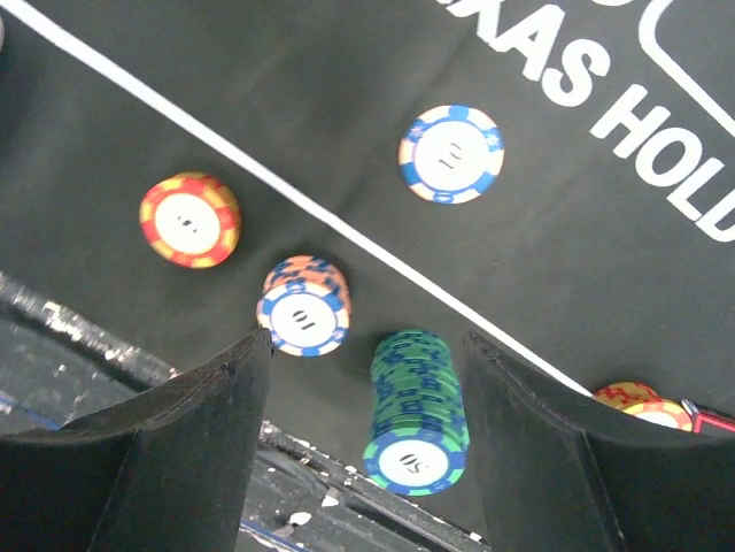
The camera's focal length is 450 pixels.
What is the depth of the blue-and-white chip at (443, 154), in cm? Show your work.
True size ≈ 4.2 cm
Endpoints: (399, 154), (503, 154)
Size in the image = 503 − 399 = 104 px
Depth = focal length × true size ÷ size in the image = 450 × 4.2 ÷ 104 = 18.2 cm
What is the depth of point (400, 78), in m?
0.173
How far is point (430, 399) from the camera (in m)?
0.180
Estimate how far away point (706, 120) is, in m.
0.171
